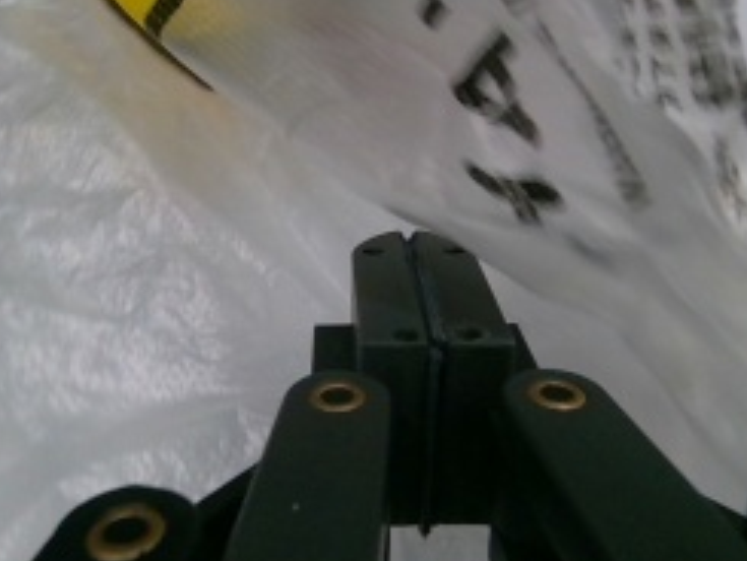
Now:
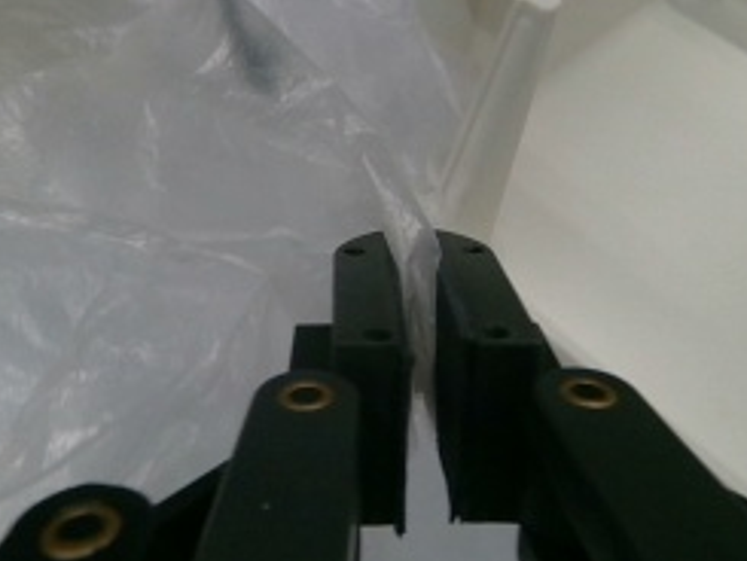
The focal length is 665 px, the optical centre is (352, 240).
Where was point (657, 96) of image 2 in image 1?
out of view
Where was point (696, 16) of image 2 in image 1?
out of view
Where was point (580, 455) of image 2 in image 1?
on the gripper
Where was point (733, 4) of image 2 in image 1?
out of view
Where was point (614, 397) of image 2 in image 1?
on the gripper
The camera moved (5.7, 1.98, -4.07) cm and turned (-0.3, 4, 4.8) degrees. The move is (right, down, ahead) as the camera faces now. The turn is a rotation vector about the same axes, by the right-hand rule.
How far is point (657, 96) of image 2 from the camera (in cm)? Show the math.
Same point in image 1: out of view, so can't triangulate
Depth ≈ 22.9 cm
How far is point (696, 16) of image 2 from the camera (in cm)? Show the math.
Same point in image 1: out of view, so can't triangulate
Depth ≈ 25.7 cm
